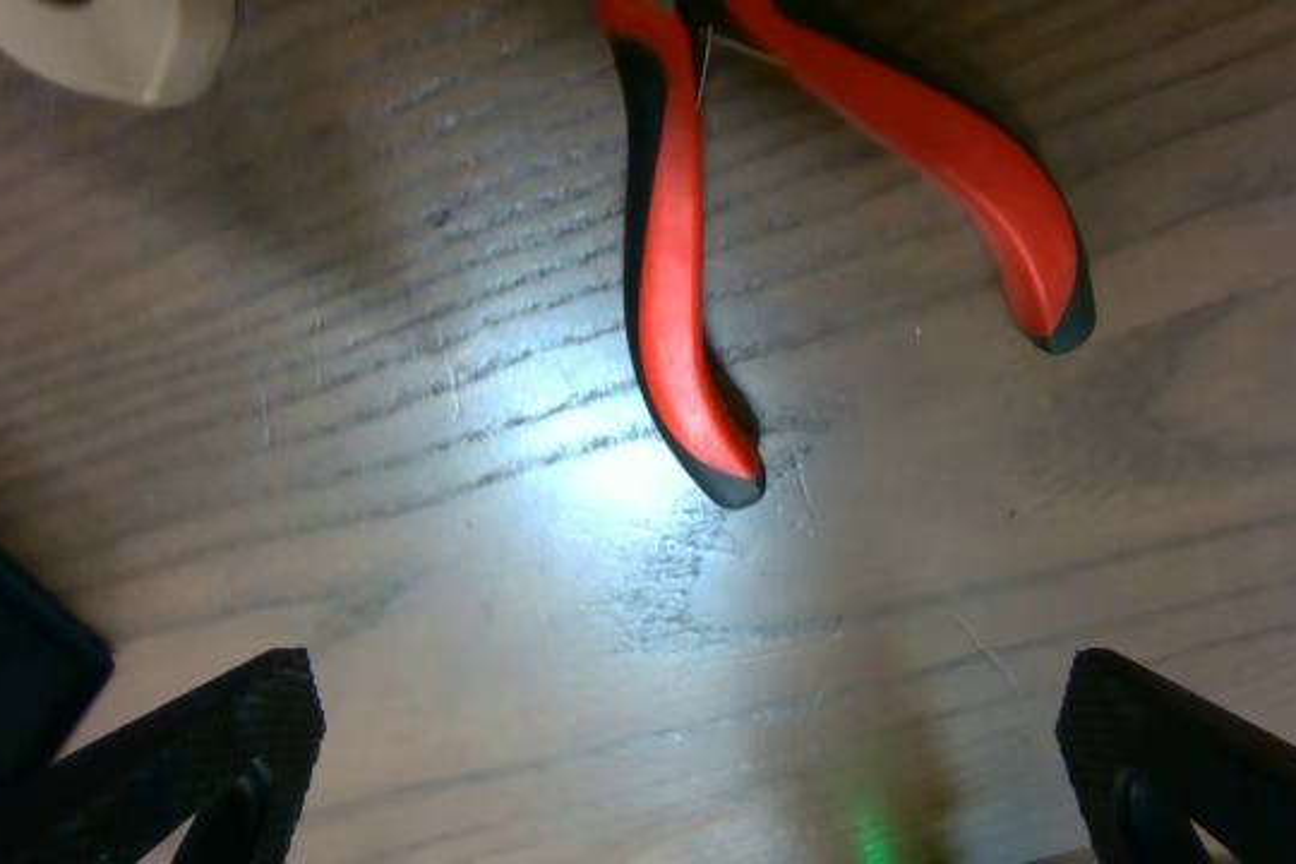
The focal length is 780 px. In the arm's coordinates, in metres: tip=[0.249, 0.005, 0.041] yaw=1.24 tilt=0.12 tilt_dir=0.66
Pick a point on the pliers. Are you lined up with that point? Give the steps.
Pliers: pixel (908, 109)
Spot straight below the gripper: (655, 471)
Gap right in the image ≈ 0.034 m
Gap up in the image ≈ 0.065 m
Image right, in the arm's axes = (cos(yaw), sin(yaw)) = (cos(1.24), sin(1.24)) = (0.325, 0.946)
Image up, in the arm's axes = (-sin(yaw), cos(yaw)) = (-0.946, 0.325)
Move = gap right * image right + gap up * image up = 0.034 * (0.325, 0.946) + 0.065 * (-0.946, 0.325) = (-0.050, 0.053) m
New position = tip + move = (0.249, 0.005) + (-0.050, 0.053) = (0.199, 0.058) m
Length of the move = sqrt((-0.050)^2 + 0.053^2) = 0.073 m
Lined up (within 0.02 m)? 0.073 >= 0.02, so no
